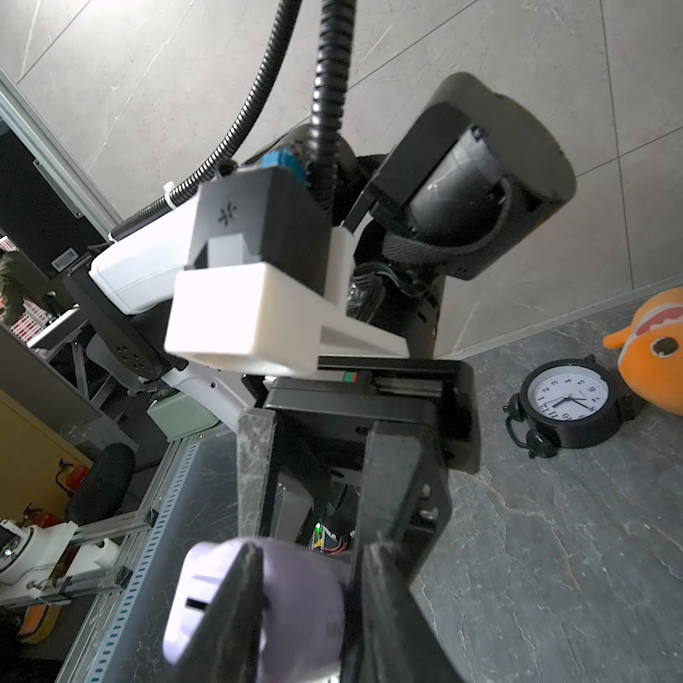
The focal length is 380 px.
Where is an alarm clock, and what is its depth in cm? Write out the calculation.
Position in the image: (572, 402)
Edges: (556, 360), (579, 447)
Apparent size = √((579 − 556)² + (447 − 360)²) = 90 px
Physical size ≈ 10.9 cm
Distance = focal length × physical size ÷ apparent size = 380 × 10.9 ÷ 90 = 46.0 cm
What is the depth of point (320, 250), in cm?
10.9
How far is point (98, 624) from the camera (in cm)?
66.3
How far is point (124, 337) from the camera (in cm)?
34.9
